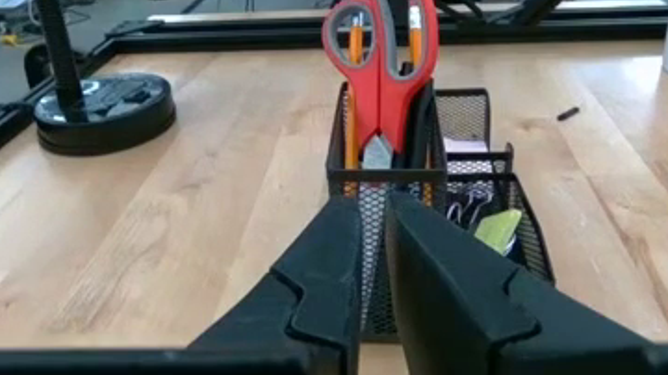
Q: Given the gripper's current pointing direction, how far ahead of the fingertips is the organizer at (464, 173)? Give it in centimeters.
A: 23.1
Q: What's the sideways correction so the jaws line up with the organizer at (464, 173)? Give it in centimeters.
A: 8.2 to the right
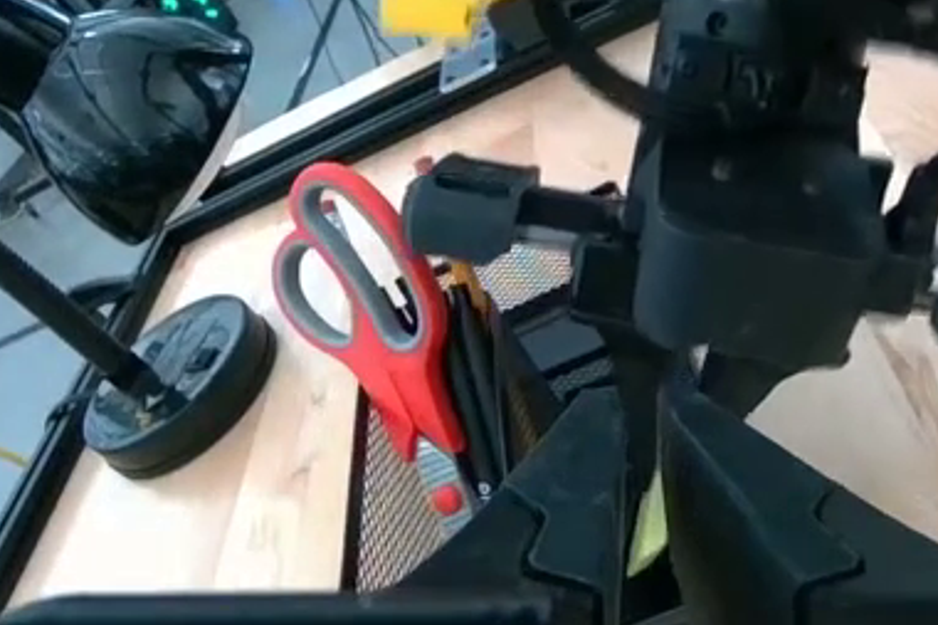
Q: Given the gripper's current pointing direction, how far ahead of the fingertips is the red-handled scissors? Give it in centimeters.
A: 12.6
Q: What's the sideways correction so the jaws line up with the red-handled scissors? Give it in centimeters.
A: 6.2 to the left
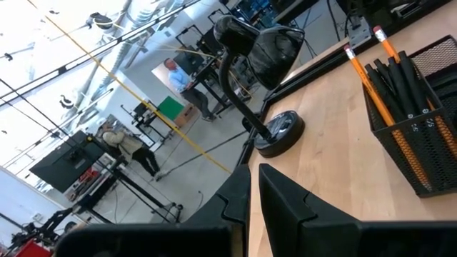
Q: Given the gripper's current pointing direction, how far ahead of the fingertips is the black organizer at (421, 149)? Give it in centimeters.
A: 9.0
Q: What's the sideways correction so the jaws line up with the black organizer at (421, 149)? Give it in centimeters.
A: 16.0 to the right
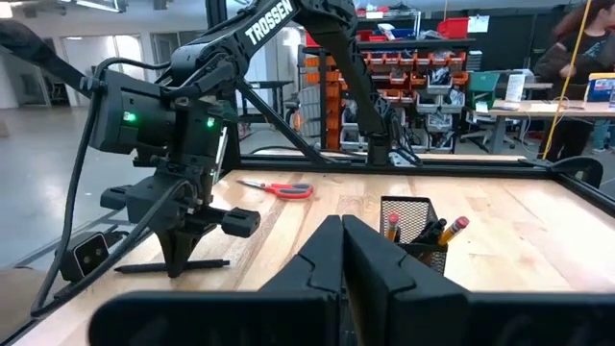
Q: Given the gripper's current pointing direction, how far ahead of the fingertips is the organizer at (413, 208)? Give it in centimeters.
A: 21.1
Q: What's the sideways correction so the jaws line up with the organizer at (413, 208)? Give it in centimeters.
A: 10.4 to the right
